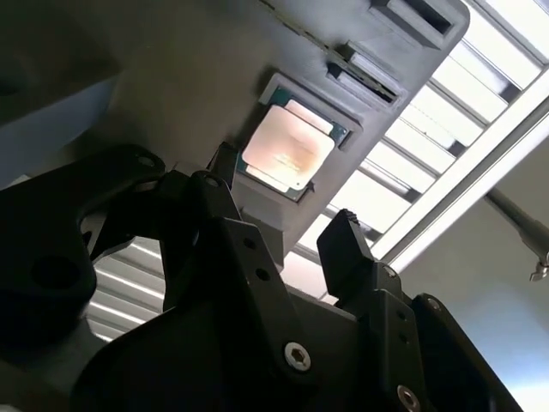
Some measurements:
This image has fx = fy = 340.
How far apart are the cpu at (287, 148) and point (328, 260) in real space, point to point?
Options: 2.8 inches | 10.3 inches | 1.5 inches | 5.4 inches
2.8 inches
What depth does the camera see the cpu at (287, 148) at?
Options: 3.5 inches | 7.4 inches
7.4 inches
Point (209, 384) — depth?
Options: 3.6 inches | 5.4 inches | 2.4 inches
2.4 inches
What is the distance between the camera and point (526, 313)?
Options: 62.1 inches | 30.0 inches
62.1 inches
From this vantage point, how far off is point (203, 185)?
Options: 4.3 inches | 6.9 inches
4.3 inches
